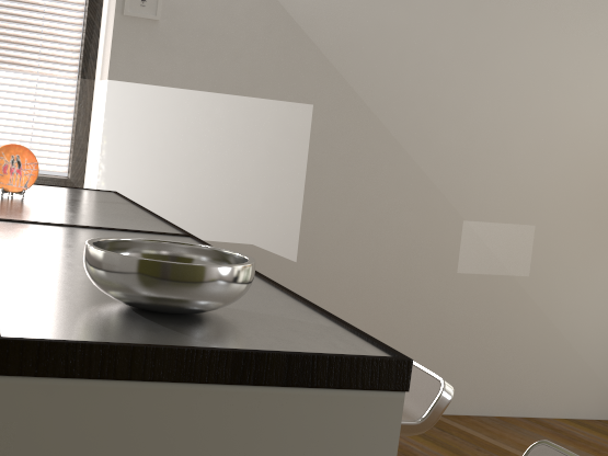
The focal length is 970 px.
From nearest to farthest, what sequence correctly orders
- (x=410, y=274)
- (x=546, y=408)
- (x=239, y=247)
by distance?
(x=239, y=247) → (x=410, y=274) → (x=546, y=408)

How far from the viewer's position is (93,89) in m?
4.99

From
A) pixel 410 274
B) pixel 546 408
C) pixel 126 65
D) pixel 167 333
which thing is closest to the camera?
pixel 167 333

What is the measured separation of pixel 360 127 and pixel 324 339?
366 centimetres

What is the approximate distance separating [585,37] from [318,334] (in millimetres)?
4441

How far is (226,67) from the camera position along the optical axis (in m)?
4.94

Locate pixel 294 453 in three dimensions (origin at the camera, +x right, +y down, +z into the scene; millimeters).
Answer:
(-16, 353, 1531)

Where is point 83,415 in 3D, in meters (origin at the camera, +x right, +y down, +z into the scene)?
(-0.32, 0.28, 1.41)

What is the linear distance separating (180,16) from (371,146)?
4.09 feet

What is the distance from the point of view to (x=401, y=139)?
534 centimetres

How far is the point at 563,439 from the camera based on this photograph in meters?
5.49

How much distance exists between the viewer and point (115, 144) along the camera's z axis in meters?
4.80

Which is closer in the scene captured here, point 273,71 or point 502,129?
point 273,71

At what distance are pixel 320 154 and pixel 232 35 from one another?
0.78m

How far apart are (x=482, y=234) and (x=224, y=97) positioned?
5.58 feet

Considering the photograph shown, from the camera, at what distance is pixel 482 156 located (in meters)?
5.52

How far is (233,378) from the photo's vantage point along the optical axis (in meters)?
1.48

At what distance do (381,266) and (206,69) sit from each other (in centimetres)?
146

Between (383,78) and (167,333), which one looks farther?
(383,78)

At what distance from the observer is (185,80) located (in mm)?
4880

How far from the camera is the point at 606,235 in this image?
587cm

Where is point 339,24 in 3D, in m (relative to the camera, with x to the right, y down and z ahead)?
(0.18, -1.07, 5.13)

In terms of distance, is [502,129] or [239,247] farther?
[502,129]
